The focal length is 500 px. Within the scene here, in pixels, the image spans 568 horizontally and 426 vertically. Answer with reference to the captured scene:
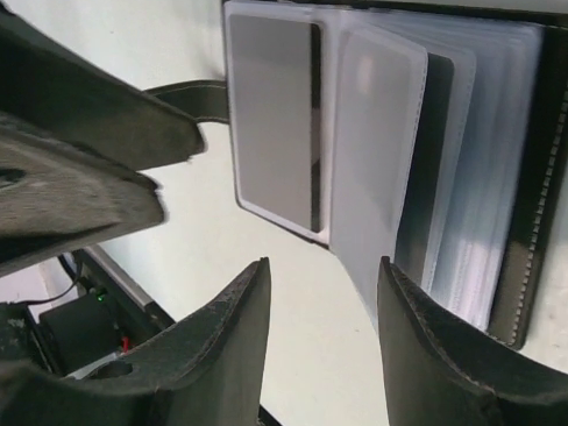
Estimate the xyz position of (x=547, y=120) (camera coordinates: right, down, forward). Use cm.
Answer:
(7.1, -2.5, 13.0)

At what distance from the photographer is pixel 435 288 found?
156mm

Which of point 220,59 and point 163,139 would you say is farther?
point 220,59

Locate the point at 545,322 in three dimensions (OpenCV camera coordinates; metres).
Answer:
(0.082, 0.035, 0.151)

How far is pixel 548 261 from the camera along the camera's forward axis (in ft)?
0.472

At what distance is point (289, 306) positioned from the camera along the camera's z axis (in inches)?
10.58

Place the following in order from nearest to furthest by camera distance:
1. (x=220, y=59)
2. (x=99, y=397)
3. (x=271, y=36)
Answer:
1. (x=99, y=397)
2. (x=271, y=36)
3. (x=220, y=59)

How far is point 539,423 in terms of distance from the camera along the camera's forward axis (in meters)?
0.042

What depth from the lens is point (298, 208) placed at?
22.5 centimetres

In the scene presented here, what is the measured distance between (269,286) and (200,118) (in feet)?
0.460

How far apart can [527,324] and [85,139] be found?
0.163 metres

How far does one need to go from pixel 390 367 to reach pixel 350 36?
0.107 m

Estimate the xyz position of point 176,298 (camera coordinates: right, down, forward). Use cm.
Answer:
(-8.2, 6.6, 39.4)

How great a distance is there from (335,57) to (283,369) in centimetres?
19.0

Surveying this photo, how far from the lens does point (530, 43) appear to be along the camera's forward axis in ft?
0.417

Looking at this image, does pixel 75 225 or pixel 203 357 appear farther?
pixel 75 225

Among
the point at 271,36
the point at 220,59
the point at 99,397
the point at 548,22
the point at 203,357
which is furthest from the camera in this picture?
the point at 220,59

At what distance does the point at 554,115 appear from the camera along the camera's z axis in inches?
5.04

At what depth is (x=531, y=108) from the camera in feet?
0.434

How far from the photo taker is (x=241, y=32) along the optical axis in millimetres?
217

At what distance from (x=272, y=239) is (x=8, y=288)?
0.630 metres

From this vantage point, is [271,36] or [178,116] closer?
[178,116]

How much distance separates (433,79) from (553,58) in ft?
0.103
